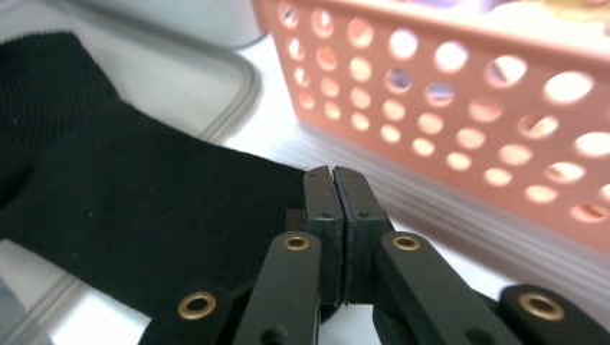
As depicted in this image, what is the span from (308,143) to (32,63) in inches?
7.47

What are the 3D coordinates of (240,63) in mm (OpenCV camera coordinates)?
(-41, -73, 206)

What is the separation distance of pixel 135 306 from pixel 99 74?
0.16 m

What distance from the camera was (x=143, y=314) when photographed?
0.13 m

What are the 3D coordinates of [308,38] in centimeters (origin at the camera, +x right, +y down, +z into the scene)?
(0.2, -5.2, 11.9)

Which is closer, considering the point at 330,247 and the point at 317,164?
the point at 330,247

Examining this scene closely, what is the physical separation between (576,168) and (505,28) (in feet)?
0.17

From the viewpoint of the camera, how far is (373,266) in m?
0.08

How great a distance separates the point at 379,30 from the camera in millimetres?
98

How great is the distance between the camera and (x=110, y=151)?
0.17m

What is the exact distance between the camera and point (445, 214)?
0.14 m

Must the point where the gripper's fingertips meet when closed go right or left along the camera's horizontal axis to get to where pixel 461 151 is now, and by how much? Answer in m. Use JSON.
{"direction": "right", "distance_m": 0.051}

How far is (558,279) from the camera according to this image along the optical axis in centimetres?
11.8

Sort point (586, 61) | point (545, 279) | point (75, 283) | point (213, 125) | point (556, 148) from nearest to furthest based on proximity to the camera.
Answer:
point (586, 61)
point (556, 148)
point (545, 279)
point (75, 283)
point (213, 125)

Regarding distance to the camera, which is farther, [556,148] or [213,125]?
[213,125]

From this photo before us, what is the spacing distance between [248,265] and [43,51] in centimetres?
20.8

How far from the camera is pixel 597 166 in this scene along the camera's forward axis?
92mm

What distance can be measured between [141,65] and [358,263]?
0.22 m

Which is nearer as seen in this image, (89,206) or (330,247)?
(330,247)

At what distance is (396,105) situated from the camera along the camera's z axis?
0.395ft

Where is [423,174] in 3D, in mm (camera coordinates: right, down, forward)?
(57, 1, 149)

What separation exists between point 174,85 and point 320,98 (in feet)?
0.38

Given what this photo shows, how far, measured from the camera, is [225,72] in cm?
20.8

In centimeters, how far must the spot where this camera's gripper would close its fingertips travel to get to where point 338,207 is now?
2.9

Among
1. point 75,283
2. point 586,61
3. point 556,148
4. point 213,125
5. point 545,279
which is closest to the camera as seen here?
point 586,61

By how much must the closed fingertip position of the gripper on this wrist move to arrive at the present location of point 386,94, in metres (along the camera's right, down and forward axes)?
(0.022, -0.038, 0.006)

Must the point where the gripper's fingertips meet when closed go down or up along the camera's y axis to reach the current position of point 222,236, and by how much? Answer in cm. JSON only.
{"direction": "down", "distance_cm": 2.0}
